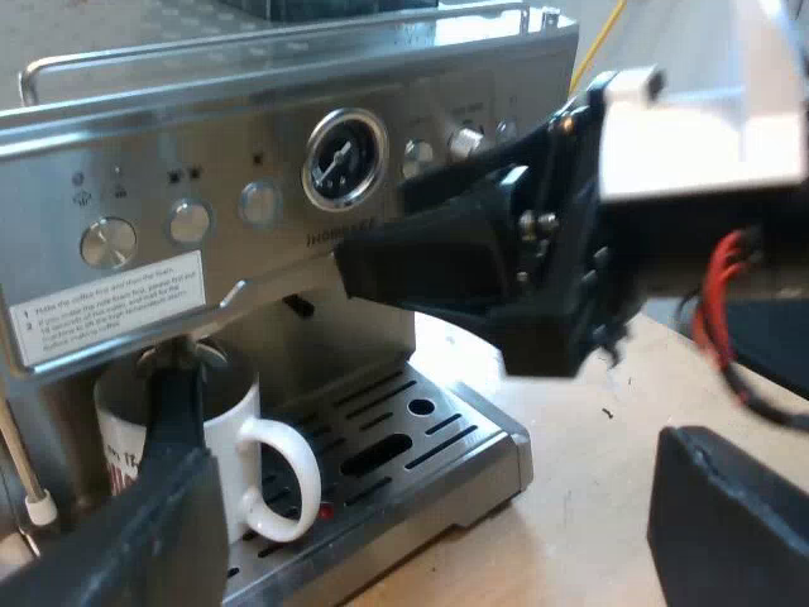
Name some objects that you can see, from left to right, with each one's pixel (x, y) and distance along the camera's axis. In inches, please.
1. silver espresso machine: [170, 168], 10.5 in
2. white mug: [234, 429], 15.1 in

